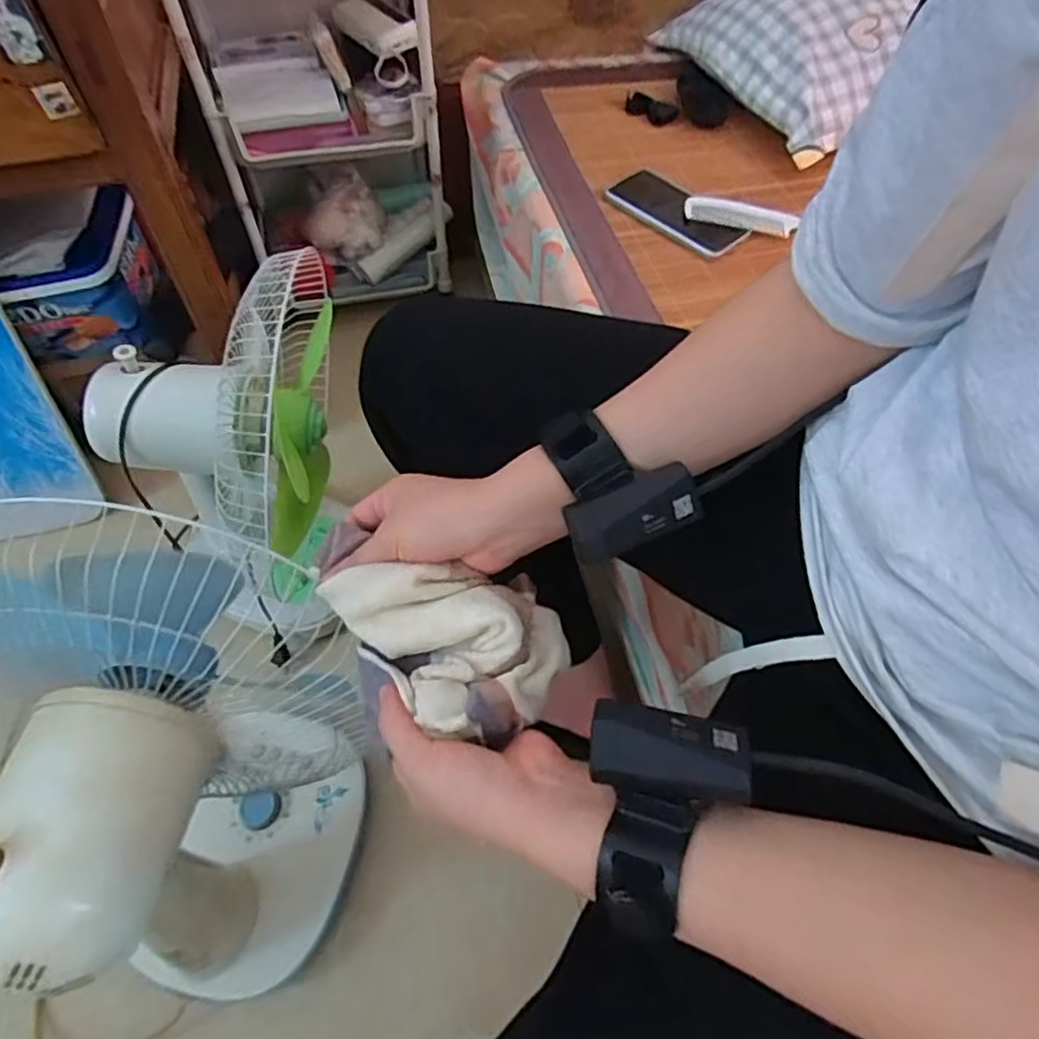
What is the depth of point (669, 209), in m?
0.77
